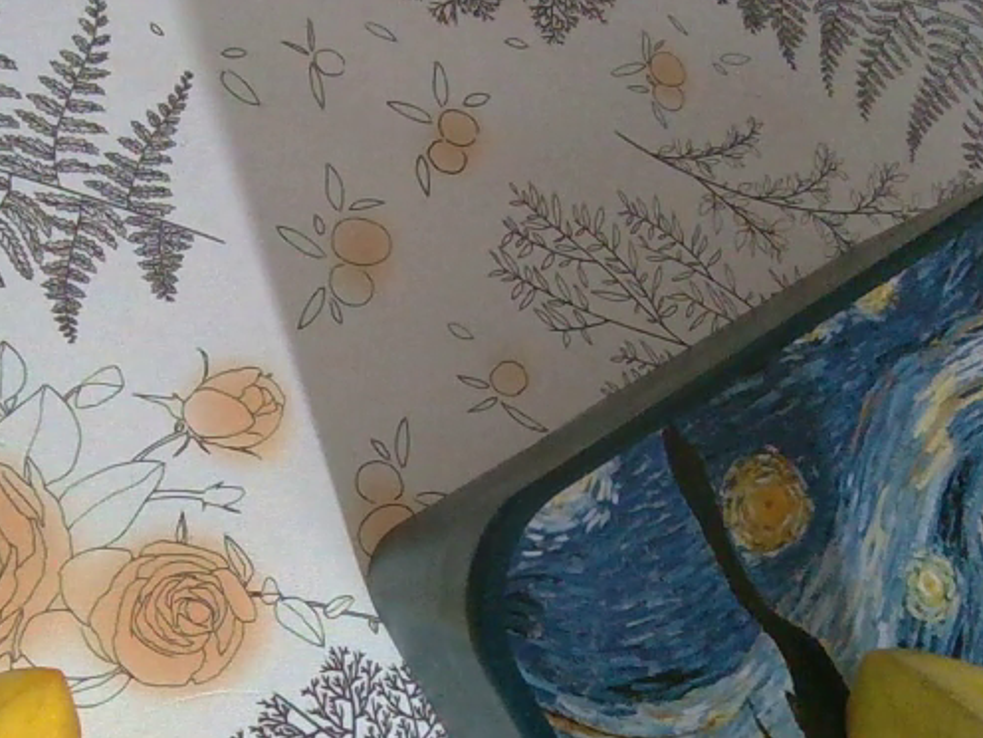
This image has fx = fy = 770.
The end effector reaches the starry-night tin at pixel <914, 494> with its fingertips after moving 0.060 m to the right, 0.019 m up and 0.017 m forward.
